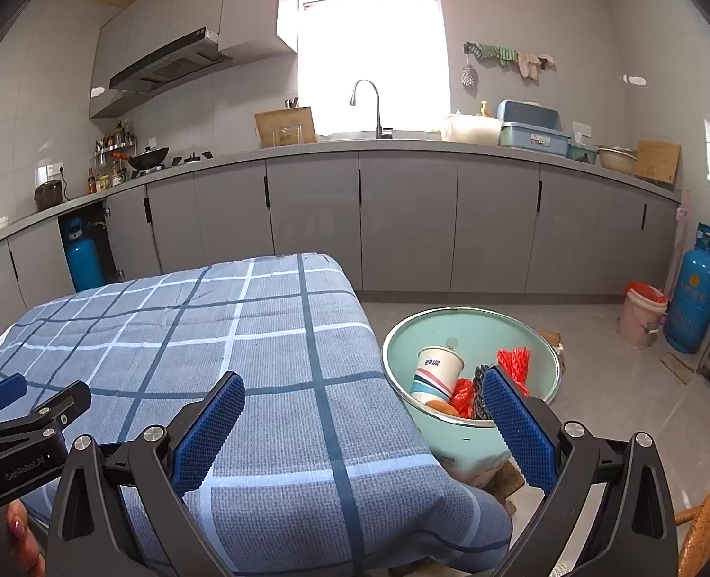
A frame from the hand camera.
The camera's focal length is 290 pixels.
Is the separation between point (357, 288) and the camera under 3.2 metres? Yes.
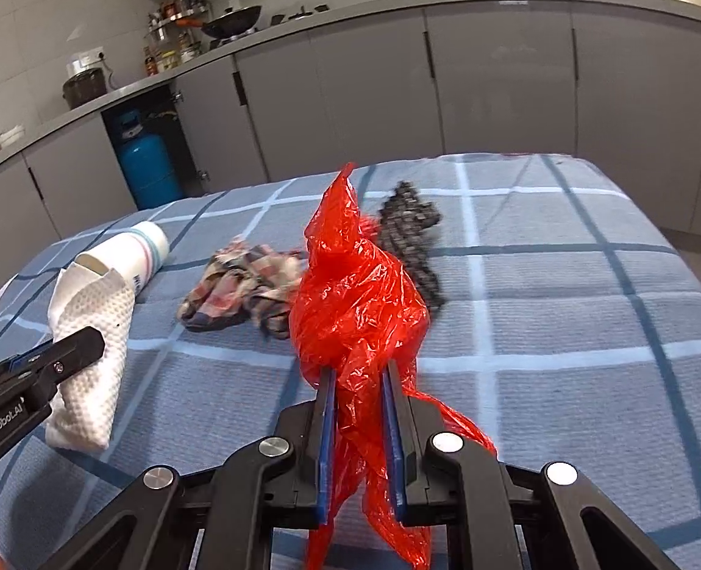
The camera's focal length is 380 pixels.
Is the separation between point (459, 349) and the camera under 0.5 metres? Yes.
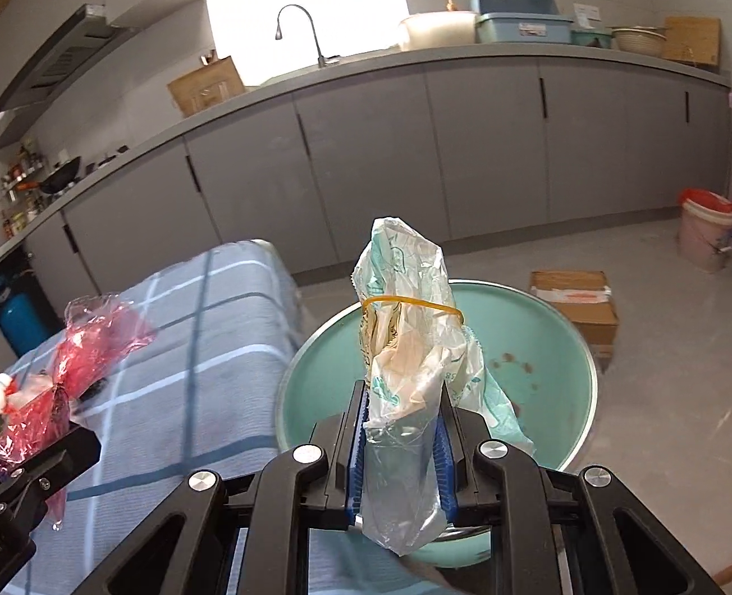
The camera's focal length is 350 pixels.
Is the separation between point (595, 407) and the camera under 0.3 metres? Yes.
